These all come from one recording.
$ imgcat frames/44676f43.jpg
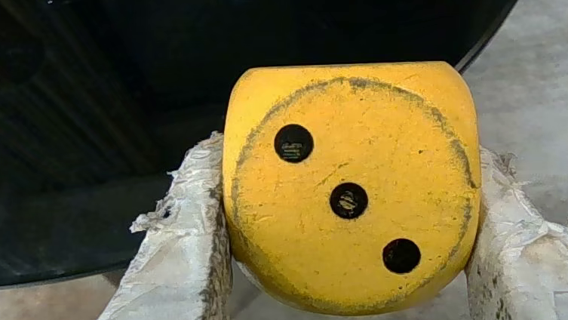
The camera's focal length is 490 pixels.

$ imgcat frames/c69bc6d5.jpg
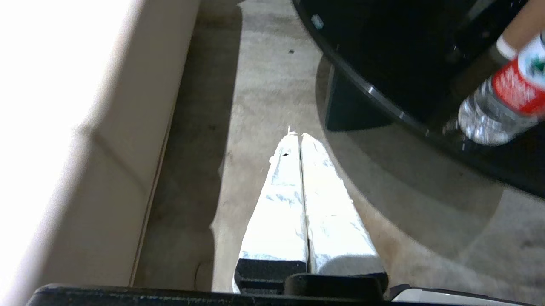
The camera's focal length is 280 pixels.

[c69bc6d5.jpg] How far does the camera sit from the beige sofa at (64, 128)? The depth is 32.5 centimeters.
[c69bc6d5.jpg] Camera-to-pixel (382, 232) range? Maybe 70.2 centimeters.
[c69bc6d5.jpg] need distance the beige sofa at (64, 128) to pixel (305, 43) My estimate is 86.4 centimeters.
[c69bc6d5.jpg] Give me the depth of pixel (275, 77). Depth: 91.8 centimeters.
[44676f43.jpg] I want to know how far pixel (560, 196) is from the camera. Around 70.6 centimeters.
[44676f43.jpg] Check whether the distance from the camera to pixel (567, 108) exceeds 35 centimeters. yes
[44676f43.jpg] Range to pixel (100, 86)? The camera is 37.9 centimeters from pixel (100, 86).
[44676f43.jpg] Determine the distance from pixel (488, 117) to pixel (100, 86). I get 62.4 centimeters.
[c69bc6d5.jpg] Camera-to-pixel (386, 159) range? Around 80.3 centimeters.
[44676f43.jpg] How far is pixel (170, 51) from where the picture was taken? Estimated at 38.7 centimeters.
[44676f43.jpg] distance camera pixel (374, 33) Close to 37.0 centimeters.
